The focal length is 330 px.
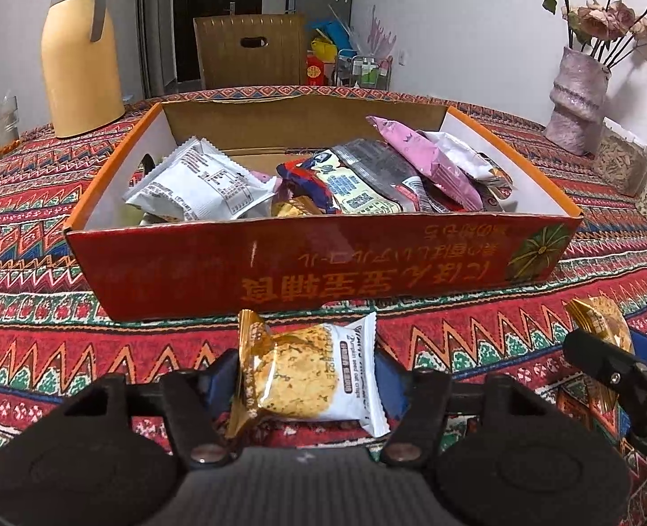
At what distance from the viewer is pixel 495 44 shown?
90.8 centimetres

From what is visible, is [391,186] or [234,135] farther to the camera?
[234,135]

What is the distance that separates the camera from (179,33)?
11.333ft

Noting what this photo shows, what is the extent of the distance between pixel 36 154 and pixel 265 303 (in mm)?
509

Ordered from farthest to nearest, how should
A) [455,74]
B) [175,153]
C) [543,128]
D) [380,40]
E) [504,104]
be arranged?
[380,40] > [455,74] > [504,104] > [543,128] > [175,153]

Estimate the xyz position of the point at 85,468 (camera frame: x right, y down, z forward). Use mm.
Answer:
(-44, 38, 42)

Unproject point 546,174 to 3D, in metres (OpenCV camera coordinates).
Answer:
(0.350, -0.140, 0.427)

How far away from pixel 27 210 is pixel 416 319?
1.294 ft

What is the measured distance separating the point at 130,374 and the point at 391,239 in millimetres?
154

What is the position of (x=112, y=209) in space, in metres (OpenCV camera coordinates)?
(-0.128, -0.034, 0.173)

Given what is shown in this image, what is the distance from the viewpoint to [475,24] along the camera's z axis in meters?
0.972

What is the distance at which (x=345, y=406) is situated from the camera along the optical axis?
0.418 ft

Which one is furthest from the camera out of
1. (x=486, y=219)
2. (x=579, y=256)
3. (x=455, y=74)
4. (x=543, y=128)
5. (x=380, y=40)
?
(x=380, y=40)

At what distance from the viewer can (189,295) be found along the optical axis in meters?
0.167

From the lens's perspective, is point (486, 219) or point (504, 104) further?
point (504, 104)

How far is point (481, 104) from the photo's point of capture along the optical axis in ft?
3.533

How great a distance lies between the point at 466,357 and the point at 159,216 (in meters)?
0.198

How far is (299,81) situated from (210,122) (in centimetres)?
92.1

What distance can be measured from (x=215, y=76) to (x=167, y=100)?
52.6 centimetres

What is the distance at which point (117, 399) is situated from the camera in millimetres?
73

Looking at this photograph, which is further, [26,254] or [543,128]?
[543,128]

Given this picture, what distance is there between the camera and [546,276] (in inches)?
8.93

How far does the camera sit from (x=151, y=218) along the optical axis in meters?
0.186
